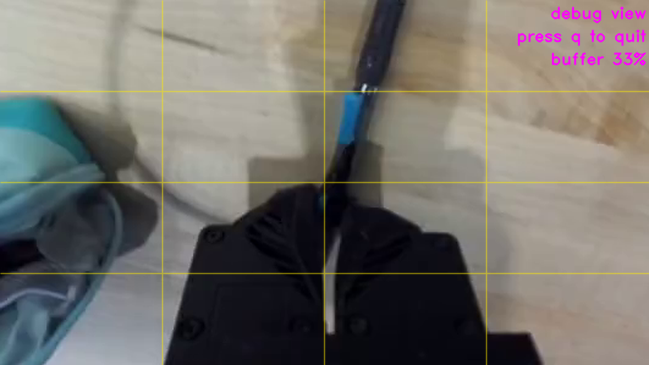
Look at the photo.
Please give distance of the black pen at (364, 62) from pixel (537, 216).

0.112 meters

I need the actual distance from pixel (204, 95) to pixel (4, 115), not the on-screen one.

0.074 meters

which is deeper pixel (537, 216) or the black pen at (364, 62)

pixel (537, 216)

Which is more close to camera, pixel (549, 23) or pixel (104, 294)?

pixel (549, 23)

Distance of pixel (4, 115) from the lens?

0.170 meters

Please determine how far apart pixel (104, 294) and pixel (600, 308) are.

0.261 meters

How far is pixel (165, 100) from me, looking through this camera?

0.188 meters

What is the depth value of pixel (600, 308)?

0.240 meters

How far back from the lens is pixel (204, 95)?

0.187 meters

